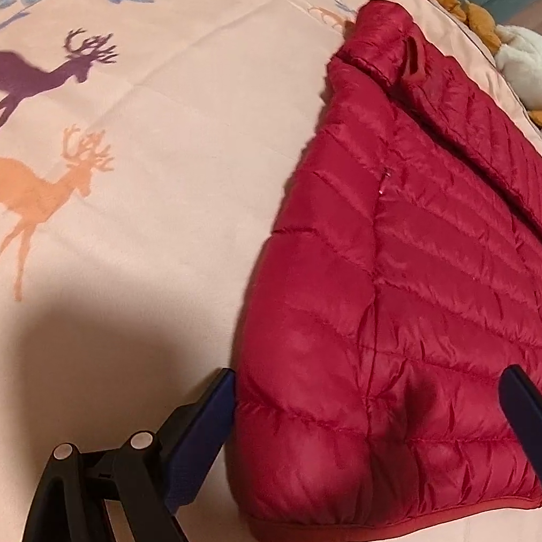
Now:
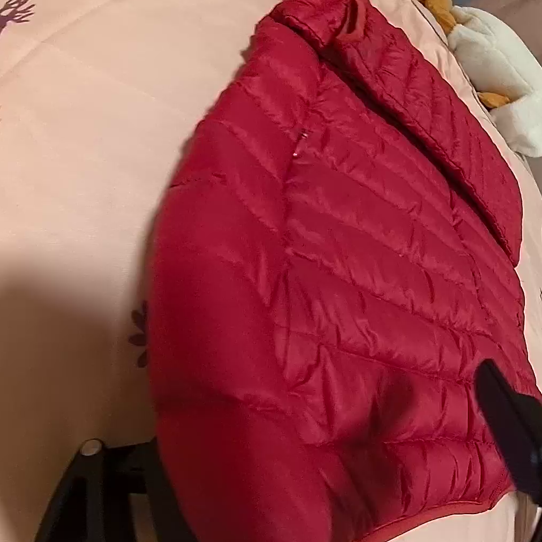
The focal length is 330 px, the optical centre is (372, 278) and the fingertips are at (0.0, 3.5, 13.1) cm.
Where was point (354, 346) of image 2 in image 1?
[437, 359]
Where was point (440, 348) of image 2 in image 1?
[507, 360]
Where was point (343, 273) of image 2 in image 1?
[428, 296]
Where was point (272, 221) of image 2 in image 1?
[362, 258]
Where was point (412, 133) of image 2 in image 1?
[475, 164]
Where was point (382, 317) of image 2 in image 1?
[460, 333]
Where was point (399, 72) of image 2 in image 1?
[459, 107]
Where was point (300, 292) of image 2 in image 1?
[388, 317]
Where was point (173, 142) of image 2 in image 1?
[278, 182]
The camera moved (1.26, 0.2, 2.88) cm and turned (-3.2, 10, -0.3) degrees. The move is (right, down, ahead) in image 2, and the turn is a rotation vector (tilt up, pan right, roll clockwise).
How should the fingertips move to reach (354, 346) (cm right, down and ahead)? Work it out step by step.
In image 1: (437, 359)
Lens distortion: too large to triangulate
Depth ≈ 12.9 cm
Right of the camera = (x − centre x) × depth ÷ focal length = (354 − 372) × 12.9 ÷ 330 = -0.7 cm
Down from the camera = (y − centre y) × depth ÷ focal length = (346 − 278) × 12.9 ÷ 330 = 2.7 cm
From the fingertips = (right, down, depth) − fingertips = (-0.7, 2.7, 12.9) − (0.0, 3.5, 13.1) = (-0.7, -0.8, -0.2) cm
Would closing now pinch that exact spot? yes
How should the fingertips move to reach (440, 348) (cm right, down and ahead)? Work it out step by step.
In image 1: (507, 360)
Lens distortion: too large to triangulate
Depth ≈ 16.9 cm
Right of the camera ≈ 3.6 cm
Down from the camera ≈ 3.7 cm
From the fingertips = (right, down, depth) − fingertips = (3.6, 3.7, 16.9) − (0.0, 3.5, 13.1) = (3.6, 0.2, 3.8) cm
Would closing now pinch that exact spot? no
